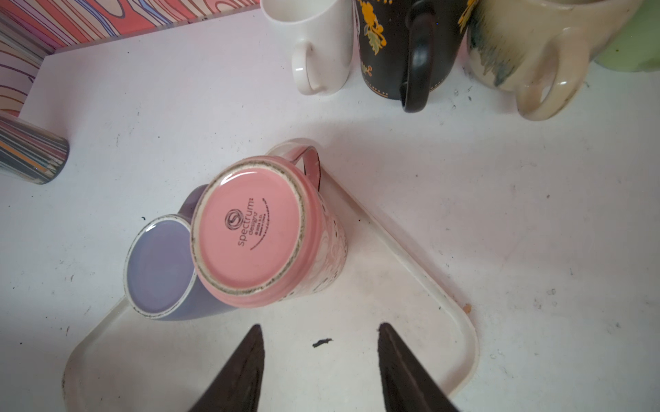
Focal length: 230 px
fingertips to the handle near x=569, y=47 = right by 17.1 centimetres, up by 10.6 centimetres, forward by 11.8 centimetres
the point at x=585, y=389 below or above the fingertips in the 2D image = below
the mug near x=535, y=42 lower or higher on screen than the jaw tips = higher
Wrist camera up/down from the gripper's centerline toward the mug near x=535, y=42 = up
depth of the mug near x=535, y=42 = 16.9 centimetres
